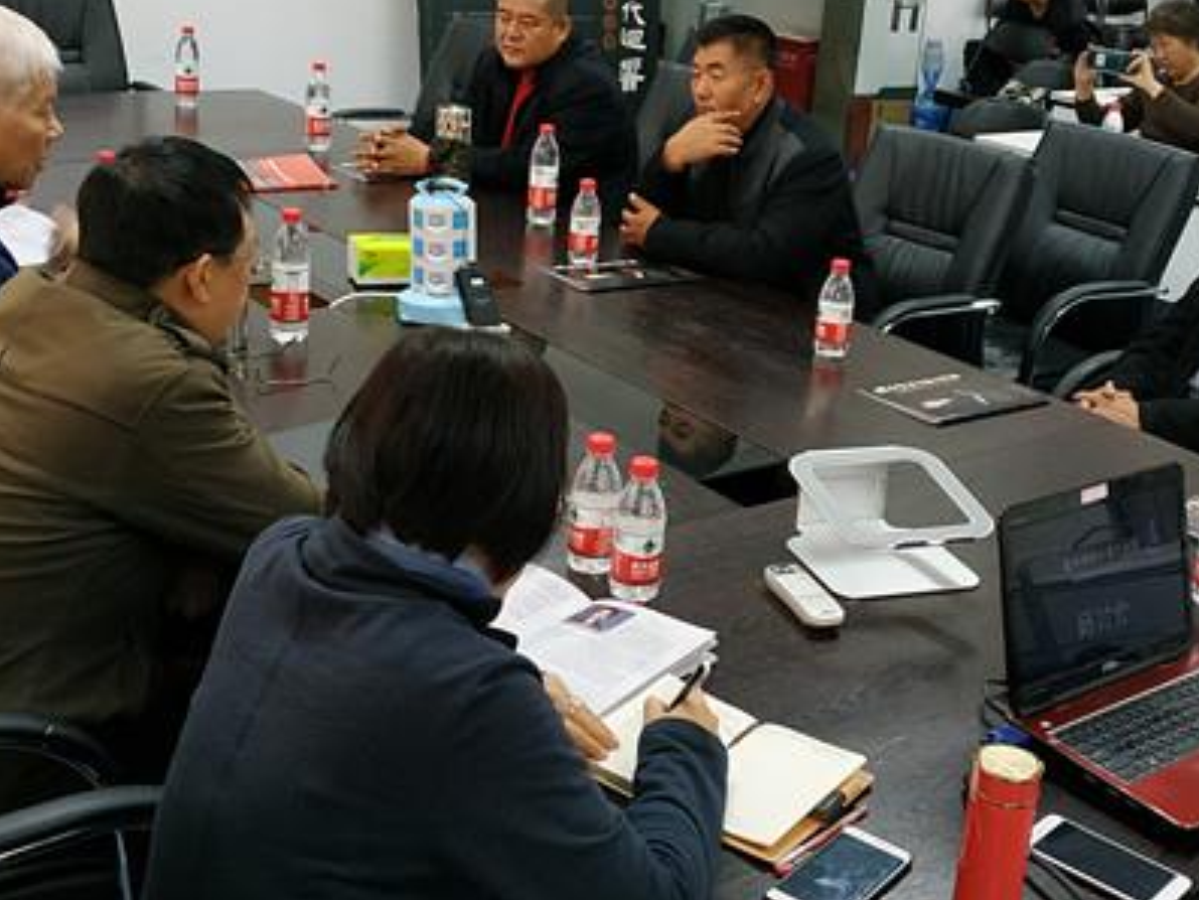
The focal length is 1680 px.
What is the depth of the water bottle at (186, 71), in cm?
525.1
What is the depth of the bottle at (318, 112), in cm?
443.8
